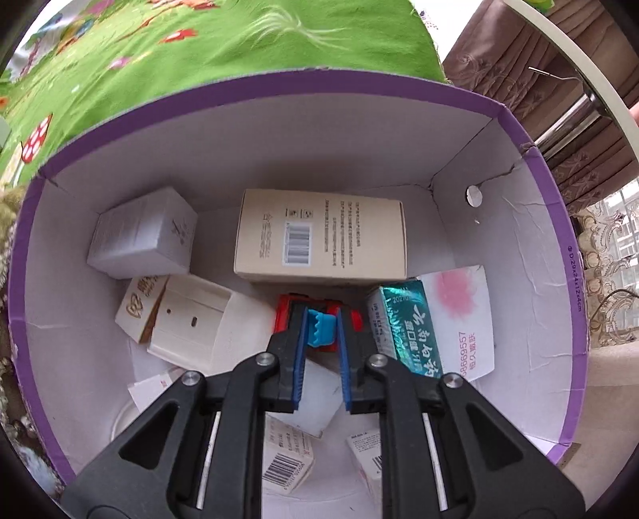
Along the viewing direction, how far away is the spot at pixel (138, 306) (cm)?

13.9 centimetres.

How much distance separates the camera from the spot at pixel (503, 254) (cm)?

15.0 centimetres.

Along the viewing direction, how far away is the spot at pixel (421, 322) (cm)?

13.0 centimetres.

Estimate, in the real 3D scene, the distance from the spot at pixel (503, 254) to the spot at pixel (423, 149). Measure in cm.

10.1 centimetres.

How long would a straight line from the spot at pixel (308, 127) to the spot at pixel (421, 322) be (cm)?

12.9 centimetres.

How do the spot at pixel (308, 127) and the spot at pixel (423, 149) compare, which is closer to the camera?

The spot at pixel (308, 127).

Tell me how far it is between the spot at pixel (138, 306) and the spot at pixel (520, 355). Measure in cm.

28.8 centimetres.

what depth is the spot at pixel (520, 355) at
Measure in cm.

12.8 centimetres.

